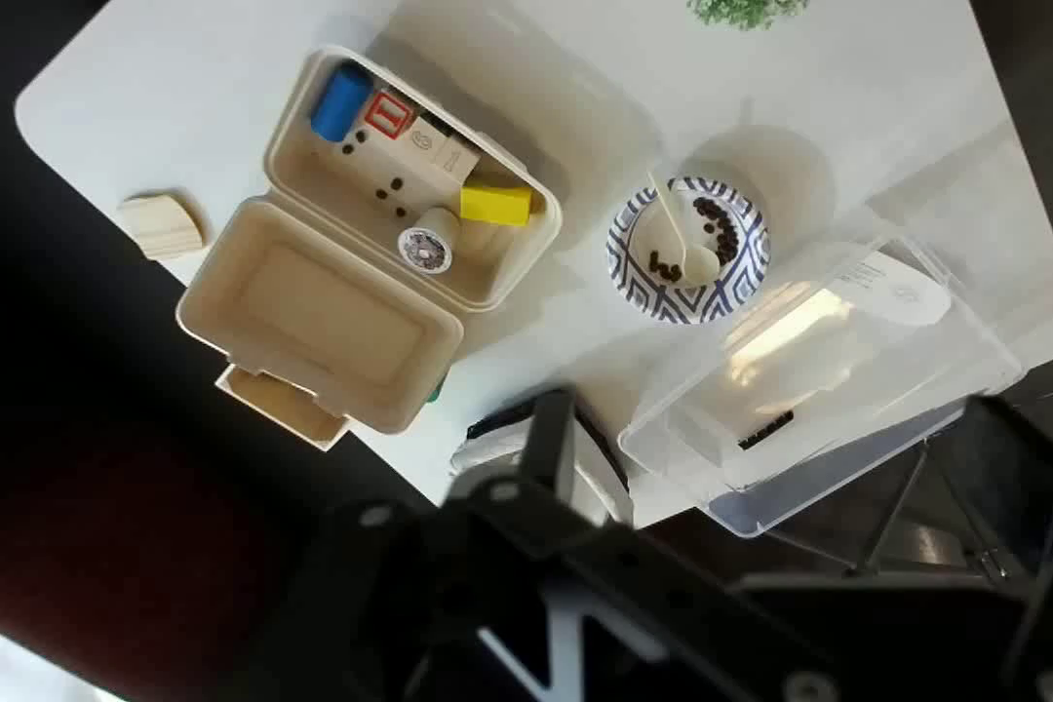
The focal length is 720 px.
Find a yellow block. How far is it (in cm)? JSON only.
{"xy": [499, 206], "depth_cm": 64.0}
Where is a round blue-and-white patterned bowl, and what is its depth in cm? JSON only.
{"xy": [682, 305], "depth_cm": 70.4}
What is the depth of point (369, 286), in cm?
70.2
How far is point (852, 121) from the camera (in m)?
0.615
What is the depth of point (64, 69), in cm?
62.6
